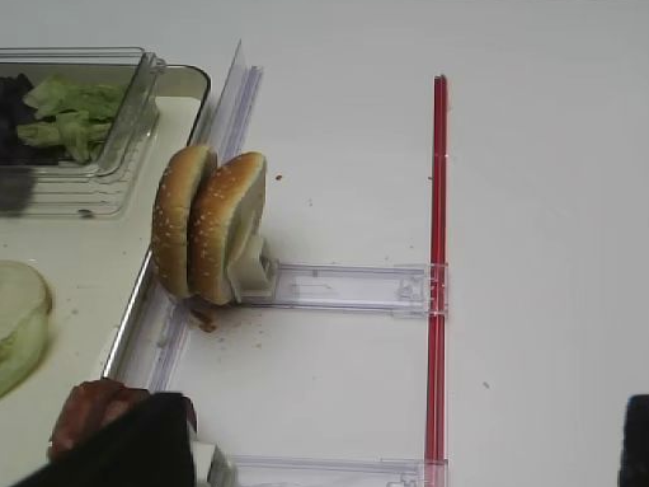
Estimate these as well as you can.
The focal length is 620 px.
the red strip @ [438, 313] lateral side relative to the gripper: right
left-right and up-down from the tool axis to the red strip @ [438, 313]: right: 2 centimeters; down: 10 centimeters
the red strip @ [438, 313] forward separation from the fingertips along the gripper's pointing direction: 26 centimeters
